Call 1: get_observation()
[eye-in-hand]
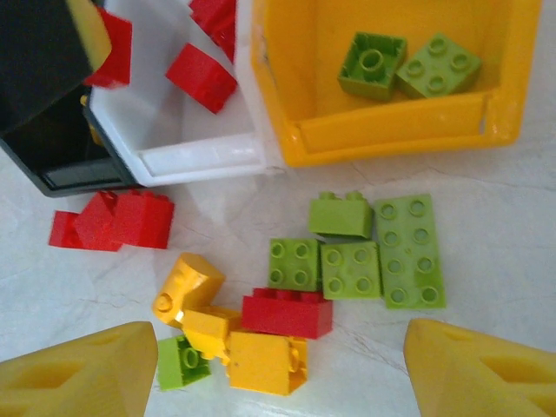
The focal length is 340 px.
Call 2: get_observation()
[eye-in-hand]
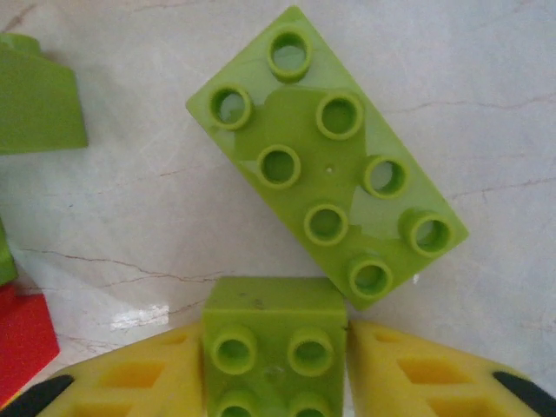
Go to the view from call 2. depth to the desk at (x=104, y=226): 3.6 inches
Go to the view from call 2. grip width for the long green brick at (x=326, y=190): 1.2 inches
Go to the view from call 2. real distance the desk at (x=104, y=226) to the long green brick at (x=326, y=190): 2.4 inches
